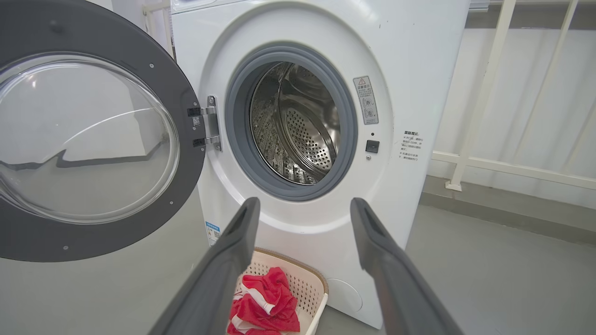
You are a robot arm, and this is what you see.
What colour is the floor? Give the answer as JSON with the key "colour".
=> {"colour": "grey"}
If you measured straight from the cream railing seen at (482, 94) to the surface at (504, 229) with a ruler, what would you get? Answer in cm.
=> 60
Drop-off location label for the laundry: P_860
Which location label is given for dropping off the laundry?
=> The drop-off location label for the laundry is P_860.
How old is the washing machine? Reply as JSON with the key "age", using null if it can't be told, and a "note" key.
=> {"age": null, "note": "The photo does not show how old the washing machine is."}
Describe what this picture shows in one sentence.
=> A gripper faces a white front-loading washing machine with its door open, and a basket holding red and white cloth sits on the floor in front of it.
